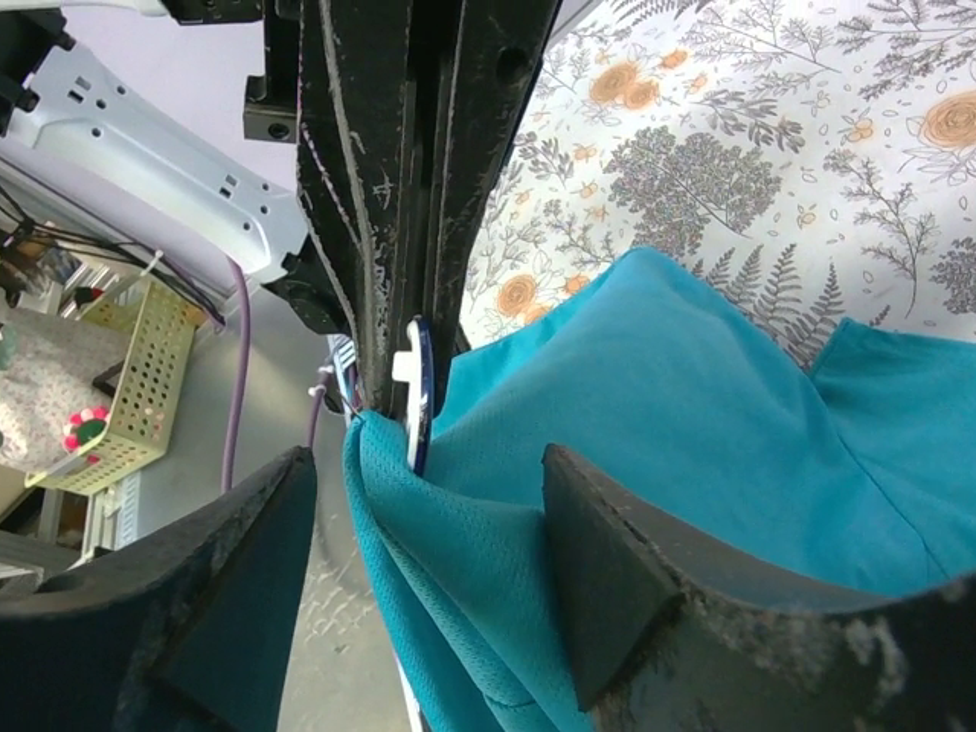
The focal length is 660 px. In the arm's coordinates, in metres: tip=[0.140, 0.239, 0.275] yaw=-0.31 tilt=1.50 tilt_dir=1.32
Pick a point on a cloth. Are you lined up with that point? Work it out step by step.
Cloth: at (894, 487)
Where the gripper would land if it went straight down: (428, 454)
Error right in the picture ≈ 0.076 m
Error up in the picture ≈ 0.064 m, after correcting for the viewing angle (in raw pixels, the point is below the landing spot)
Picture right, in the arm's axes = (cos(yaw), sin(yaw)) = (cos(-0.31), sin(-0.31)) = (0.952, -0.305)
Picture up, in the arm's axes = (-sin(yaw), cos(yaw)) = (0.305, 0.952)
Move = error right × picture right + error up × picture up = 0.076 × (0.952, -0.305) + 0.064 × (0.305, 0.952) = (0.092, 0.038) m
New position = tip + move = (0.140, 0.239) + (0.092, 0.038) = (0.232, 0.277) m
Length of the move = √(0.092² + 0.038²) = 0.100 m
Lined up (within 0.02 m)? 0.100 ≥ 0.02, so no
